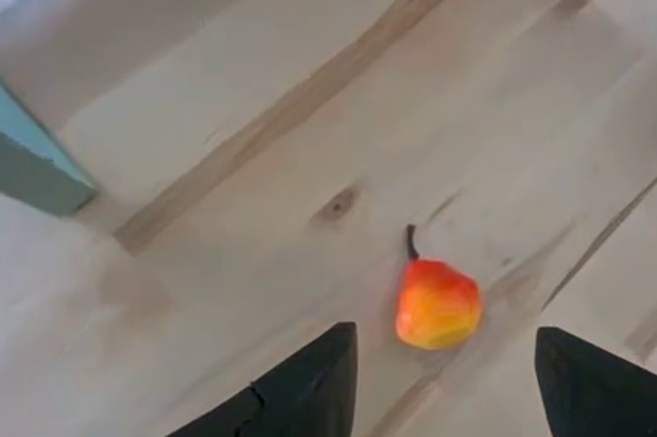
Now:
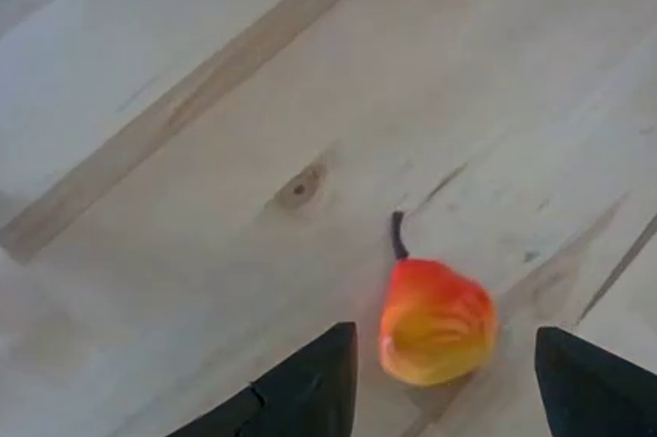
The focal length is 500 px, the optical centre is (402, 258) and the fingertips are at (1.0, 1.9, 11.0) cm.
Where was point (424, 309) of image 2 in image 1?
[431, 296]
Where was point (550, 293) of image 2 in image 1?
[520, 288]
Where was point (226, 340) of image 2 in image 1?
[278, 318]
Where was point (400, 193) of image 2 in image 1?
[413, 211]
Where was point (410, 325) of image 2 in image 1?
[420, 306]
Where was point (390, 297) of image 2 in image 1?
[405, 286]
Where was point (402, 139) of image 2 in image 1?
[415, 171]
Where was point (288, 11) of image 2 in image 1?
[333, 71]
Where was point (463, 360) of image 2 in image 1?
[458, 334]
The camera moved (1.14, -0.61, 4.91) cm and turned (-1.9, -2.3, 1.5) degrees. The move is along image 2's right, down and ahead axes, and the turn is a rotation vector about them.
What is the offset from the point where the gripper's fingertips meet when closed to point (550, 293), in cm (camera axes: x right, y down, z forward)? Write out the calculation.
Same point in image 1: (520, 288)
Lens distortion: small
Corrected for the turn = (520, 288) rotated by (1.9, 2.3, -1.5) degrees = (542, 268)
Disparity in y = 268 - 293 = -25 px
Pixels from centre = 268 - 258 = 10 px
Depth = (focal length * move down - pixels from centre * move ahead) / disparity = (500 * (-0.61) - 10 * 4.91) / (-25) = (-305 - 49.1) / (-25) = -354.1 / (-25) = 14.2 cm
Right of the camera = (x - centre x) * depth / focal length = (550 - 402) * 14.2 / 500 = 4.2 cm
Down from the camera = (y - centre y) * depth / focal length = (293 - 258) * 14.2 / 500 = 1.0 cm
Offset = (right, down, depth) - fingertips = (4.2, 1.0, 14.2) - (1.0, 1.9, 11.0) = (3.2, -0.9, 3.2) cm
Between the fingers? no
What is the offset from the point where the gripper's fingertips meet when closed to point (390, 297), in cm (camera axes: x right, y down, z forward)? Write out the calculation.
Same point in image 1: (405, 286)
Lens distortion: small
Corrected for the turn = (405, 286) rotated by (1.9, 2.3, -1.5) degrees = (426, 269)
Disparity in x = 426 - 390 = 36 px
Pixels from centre = 426 - 402 = 24 px
Depth = (focal length * move right - pixels from centre * move ahead) / disparity = (500 * 1.14 - 24 * 4.91) / 36 = (570 - 117.84) / 36 = 452.16 / 36 = 12.6 cm
Right of the camera = (x - centre x) * depth / focal length = (390 - 402) * 12.6 / 500 = -0.3 cm
Down from the camera = (y - centre y) * depth / focal length = (297 - 258) * 12.6 / 500 = 1.0 cm
Offset = (right, down, depth) - fingertips = (-0.3, 1.0, 12.6) - (1.0, 1.9, 11.0) = (-1.3, -0.9, 1.6) cm
Between the fingers? no
